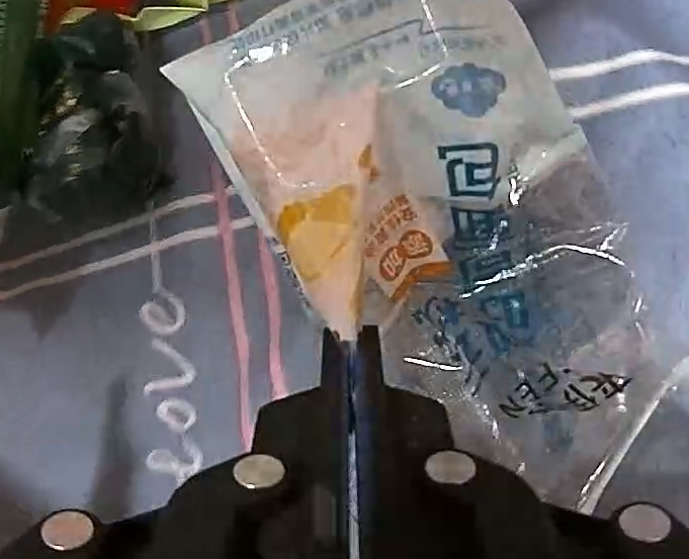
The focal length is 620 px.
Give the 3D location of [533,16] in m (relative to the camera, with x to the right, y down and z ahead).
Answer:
(0.066, -0.090, 0.195)

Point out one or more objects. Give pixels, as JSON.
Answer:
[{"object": "clear plastic bag", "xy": [414, 141]}]

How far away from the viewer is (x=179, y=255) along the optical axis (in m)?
0.221

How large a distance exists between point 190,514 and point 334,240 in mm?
60

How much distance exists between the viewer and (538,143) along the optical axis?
12.5cm

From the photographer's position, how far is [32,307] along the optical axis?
0.787 feet

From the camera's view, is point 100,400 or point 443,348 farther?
point 100,400

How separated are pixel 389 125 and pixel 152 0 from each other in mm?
185

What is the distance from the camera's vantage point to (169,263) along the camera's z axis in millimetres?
221

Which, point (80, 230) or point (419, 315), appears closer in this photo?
point (419, 315)

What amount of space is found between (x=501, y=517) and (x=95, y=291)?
0.196 metres

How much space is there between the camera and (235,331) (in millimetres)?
205

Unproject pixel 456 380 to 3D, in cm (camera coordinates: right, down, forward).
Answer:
(2.5, 2.3, 14.0)

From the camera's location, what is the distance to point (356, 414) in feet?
0.331

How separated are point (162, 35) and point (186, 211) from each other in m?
0.088

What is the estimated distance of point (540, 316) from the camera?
0.139 metres

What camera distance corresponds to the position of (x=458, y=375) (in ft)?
0.459

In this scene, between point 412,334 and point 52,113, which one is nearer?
point 412,334
